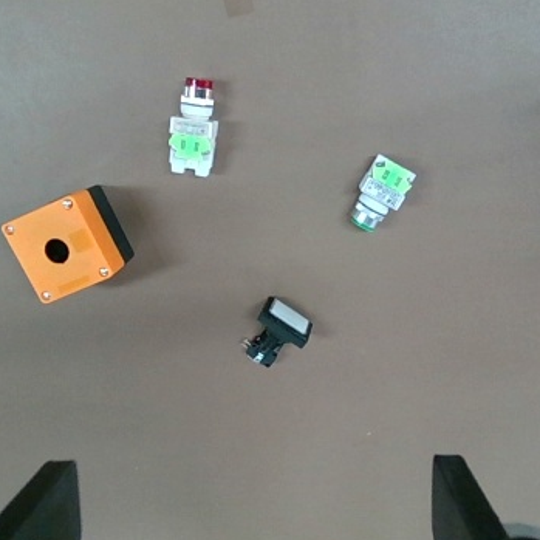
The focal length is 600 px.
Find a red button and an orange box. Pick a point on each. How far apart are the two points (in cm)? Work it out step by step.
Red button: pixel (195, 130), depth ≈ 51.4 cm
Orange box: pixel (70, 246), depth ≈ 50.5 cm
Difference in the image plane ≈ 14.4 cm
Depth difference = 51.4 − 50.5 = 0.9 cm
Distance = √(difference in the image plane² + depth difference²) = √(14.4² + 0.9²) = 14.4 cm
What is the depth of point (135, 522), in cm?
64.8
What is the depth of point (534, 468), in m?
0.608
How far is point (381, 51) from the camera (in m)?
0.514
